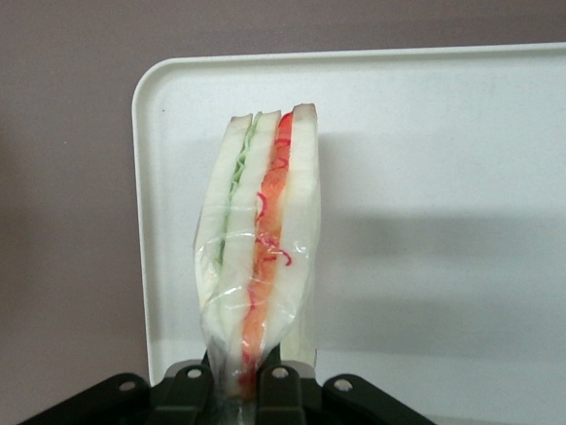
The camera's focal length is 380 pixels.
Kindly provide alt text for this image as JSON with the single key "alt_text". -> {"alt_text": "A sandwich in clear wrapping between black gripper jaws, with a white tray on a brownish-grey surface behind it."}
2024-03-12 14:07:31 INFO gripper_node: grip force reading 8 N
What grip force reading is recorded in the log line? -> 8 N
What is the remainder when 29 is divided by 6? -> The remainder is 5.
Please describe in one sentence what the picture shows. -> The picture shows a sandwich with green and red-orange fillings in clear wrapping, at the jaws of a black gripper, with a white tray behind it on a brownish-grey surface.
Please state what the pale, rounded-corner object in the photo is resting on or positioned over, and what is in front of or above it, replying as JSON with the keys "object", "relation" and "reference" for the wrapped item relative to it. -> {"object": "wrapped sandwich", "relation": "in front of or above", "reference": "white tray"}
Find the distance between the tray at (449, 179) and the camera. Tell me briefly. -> It's 24.4 cm away.
